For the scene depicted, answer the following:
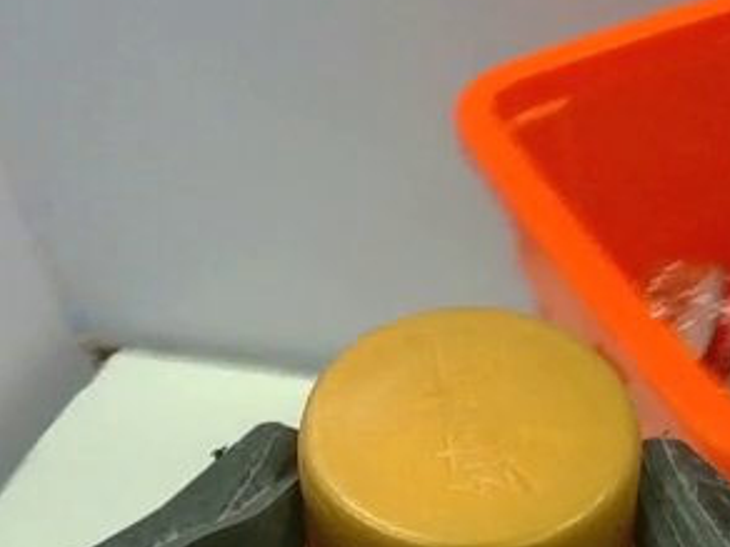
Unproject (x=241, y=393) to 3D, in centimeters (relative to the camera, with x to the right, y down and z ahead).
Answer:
(-10.5, 10.5, 96.3)

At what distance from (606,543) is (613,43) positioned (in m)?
0.450

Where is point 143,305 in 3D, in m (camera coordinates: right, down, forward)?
(-0.196, 0.030, 1.006)

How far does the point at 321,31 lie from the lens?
73.9cm

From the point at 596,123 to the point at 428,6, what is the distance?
0.195 metres

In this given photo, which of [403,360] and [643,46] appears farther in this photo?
[643,46]

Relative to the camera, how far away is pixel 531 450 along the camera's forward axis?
0.370ft

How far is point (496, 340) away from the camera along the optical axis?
0.126m

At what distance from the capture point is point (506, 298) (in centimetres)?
81.9

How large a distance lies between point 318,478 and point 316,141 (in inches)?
27.48

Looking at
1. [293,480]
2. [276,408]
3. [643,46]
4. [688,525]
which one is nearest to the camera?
[688,525]

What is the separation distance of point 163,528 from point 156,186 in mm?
814

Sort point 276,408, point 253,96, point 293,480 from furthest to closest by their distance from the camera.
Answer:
point 276,408, point 253,96, point 293,480

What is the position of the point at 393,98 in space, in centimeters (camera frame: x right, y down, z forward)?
(2.2, -11.9, 74.9)

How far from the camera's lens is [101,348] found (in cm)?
107.7

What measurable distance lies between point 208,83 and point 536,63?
0.348 meters

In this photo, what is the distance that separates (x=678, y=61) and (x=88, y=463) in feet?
2.028

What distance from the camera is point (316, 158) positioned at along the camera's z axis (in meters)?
0.811

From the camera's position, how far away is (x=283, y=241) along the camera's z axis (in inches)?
34.75

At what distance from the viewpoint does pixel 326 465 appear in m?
0.114

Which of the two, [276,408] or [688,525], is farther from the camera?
[276,408]

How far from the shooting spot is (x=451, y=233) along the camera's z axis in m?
0.804
